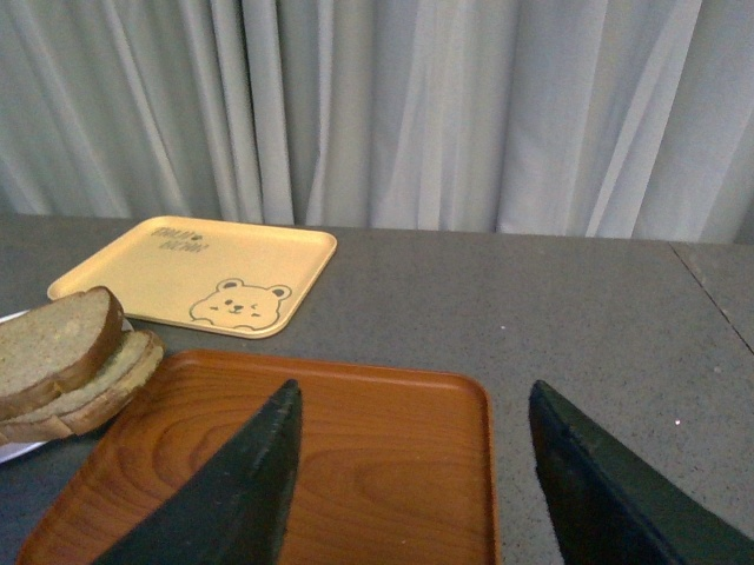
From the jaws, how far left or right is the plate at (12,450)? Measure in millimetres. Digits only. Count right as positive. -292
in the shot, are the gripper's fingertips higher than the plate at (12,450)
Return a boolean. true
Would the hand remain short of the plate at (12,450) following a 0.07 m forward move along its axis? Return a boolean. true
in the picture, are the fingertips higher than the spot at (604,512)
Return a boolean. true
